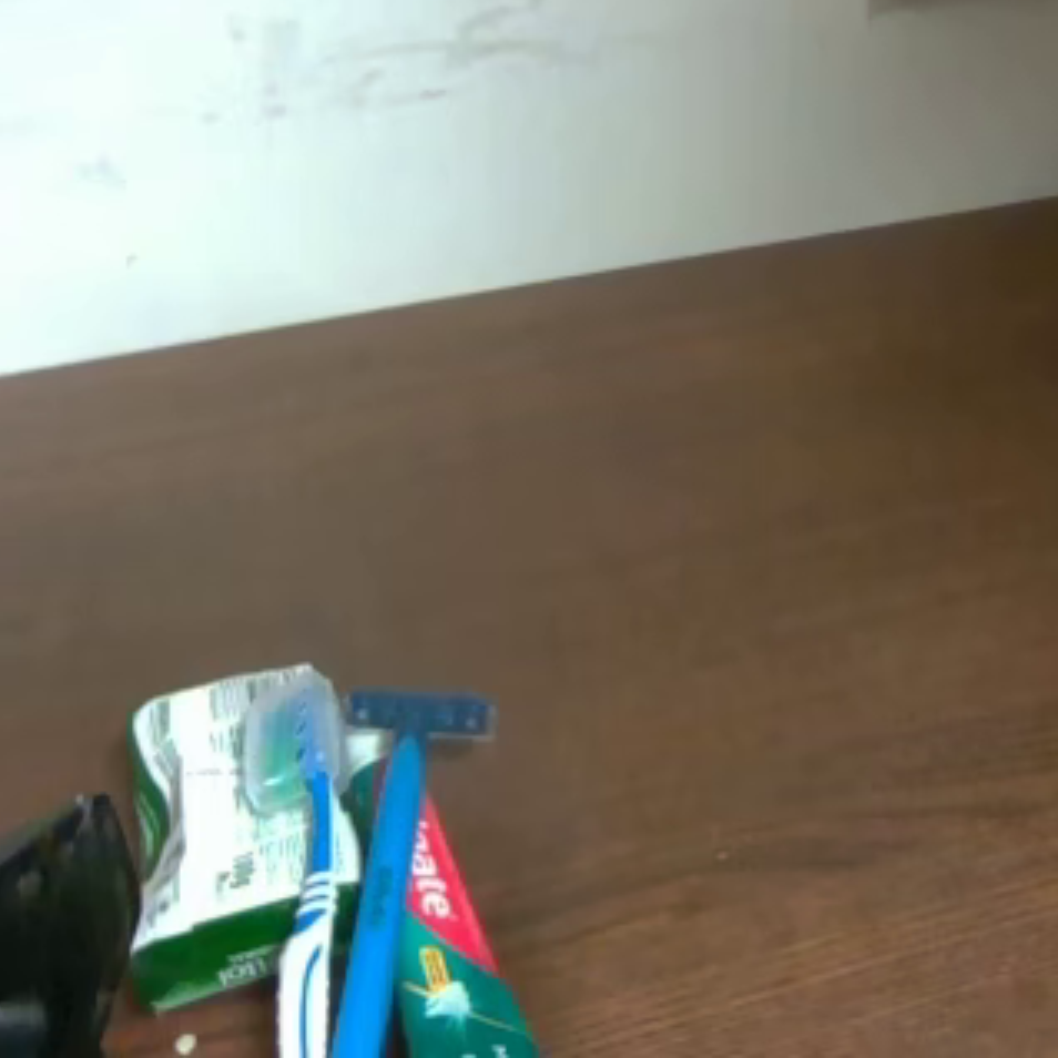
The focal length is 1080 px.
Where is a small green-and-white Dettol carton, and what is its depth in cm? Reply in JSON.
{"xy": [227, 853], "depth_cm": 26.7}
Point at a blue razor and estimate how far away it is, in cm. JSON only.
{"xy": [410, 713], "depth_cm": 30.5}
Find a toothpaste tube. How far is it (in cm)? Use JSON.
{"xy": [440, 959], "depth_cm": 25.1}
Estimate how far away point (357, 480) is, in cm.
46.4
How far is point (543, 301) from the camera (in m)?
0.612
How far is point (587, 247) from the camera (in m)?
0.629
